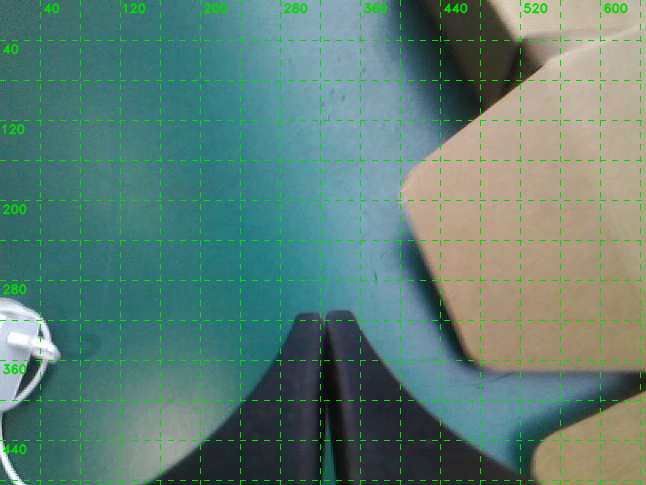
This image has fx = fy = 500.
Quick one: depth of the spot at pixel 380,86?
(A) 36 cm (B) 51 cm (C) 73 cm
(A)
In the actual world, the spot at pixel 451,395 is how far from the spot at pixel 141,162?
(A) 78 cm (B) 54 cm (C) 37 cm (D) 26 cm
(D)
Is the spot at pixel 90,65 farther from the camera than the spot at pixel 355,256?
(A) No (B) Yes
(B)
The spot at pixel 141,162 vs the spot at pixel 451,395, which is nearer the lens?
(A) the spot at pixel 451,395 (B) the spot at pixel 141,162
(A)
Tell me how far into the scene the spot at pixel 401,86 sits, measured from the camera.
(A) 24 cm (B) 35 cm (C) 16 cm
(B)
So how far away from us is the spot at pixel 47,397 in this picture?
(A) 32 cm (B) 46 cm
(A)
